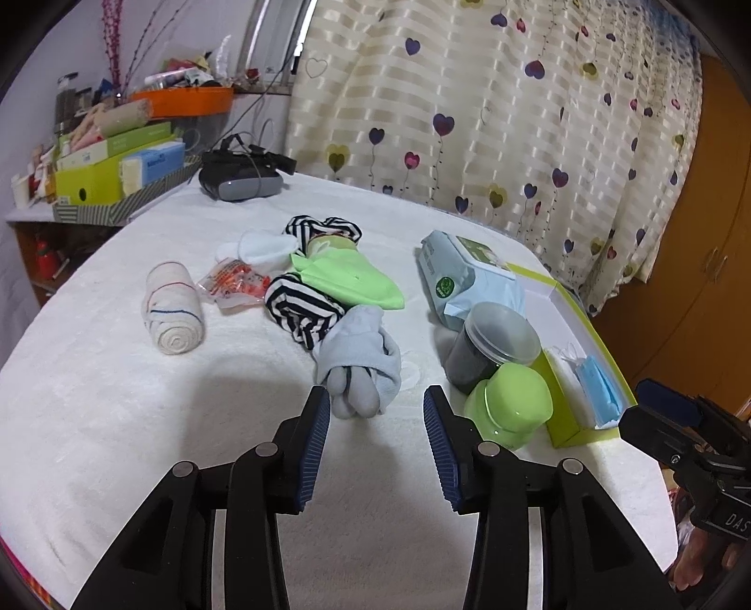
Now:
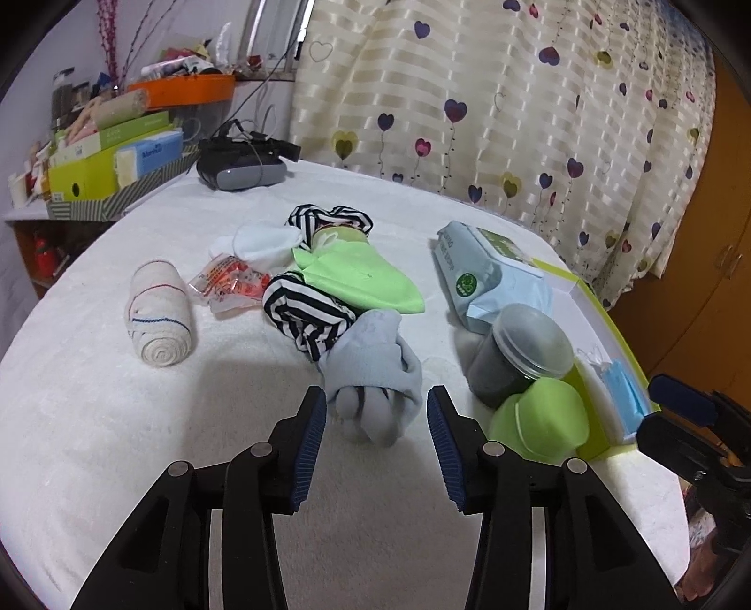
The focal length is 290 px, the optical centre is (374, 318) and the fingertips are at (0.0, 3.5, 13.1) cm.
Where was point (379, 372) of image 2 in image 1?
[364, 355]
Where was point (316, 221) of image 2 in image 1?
[311, 230]
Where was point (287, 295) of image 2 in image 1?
[286, 292]
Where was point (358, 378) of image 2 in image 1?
[346, 360]
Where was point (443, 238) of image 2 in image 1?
[426, 246]
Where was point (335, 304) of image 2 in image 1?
[328, 300]
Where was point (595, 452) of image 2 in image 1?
[567, 435]
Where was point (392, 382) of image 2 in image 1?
[374, 363]
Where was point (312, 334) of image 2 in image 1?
[308, 326]
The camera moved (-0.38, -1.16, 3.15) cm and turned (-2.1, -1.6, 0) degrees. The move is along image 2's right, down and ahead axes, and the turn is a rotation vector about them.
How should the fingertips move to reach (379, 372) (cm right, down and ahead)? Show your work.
Same point in image 1: (364, 355)
Lens distortion: small
With the camera's turn undone = (364, 355) rotated by (2.1, 1.6, 0) degrees = (372, 344)
Parallax in y = 344 - 372 = -28 px
Pixels from centre = 344 - 318 = 26 px
Depth = (focal length × move down - pixels from centre × move ahead) / parallax = (290 × (-1.16) - 26 × 3.15) / (-28) = (-336.4 - 81.9) / (-28) = -418.3 / (-28) = 14.9 cm
Right of the camera = (x - centre x) × depth / focal length = (379 - 374) × 14.9 / 290 = 0.3 cm
Down from the camera = (y - centre y) × depth / focal length = (372 - 318) × 14.9 / 290 = 2.8 cm
Offset = (right, down, depth) - fingertips = (0.3, 2.8, 14.9) - (0.0, 3.5, 13.1) = (0.3, -0.7, 1.8) cm
Between the fingers? no
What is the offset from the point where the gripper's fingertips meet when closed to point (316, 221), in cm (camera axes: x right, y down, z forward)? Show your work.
Same point in image 1: (311, 230)
Lens distortion: small
With the camera's turn undone = (311, 230) rotated by (2.1, 1.6, 0) degrees = (319, 219)
Parallax in x = 319 - 316 = 3 px, too small to triangulate
Depth ≈ 28.3 cm
Right of the camera ≈ -6.0 cm
Down from the camera ≈ -10.1 cm
Offset = (right, down, depth) - fingertips = (-6.0, -10.1, 28.3) - (0.0, 3.5, 13.1) = (-6.0, -13.6, 15.2) cm
Between the fingers? no
